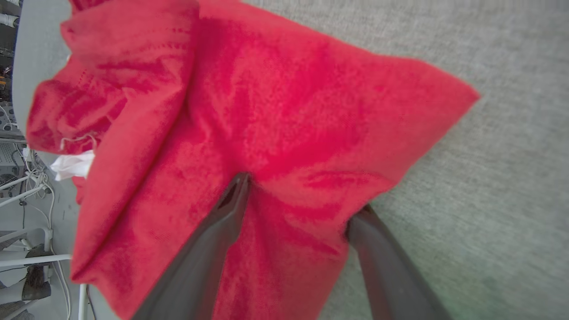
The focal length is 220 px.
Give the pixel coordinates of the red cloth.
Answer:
(275, 110)

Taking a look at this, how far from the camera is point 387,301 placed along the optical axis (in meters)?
0.060

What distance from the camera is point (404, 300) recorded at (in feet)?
0.186
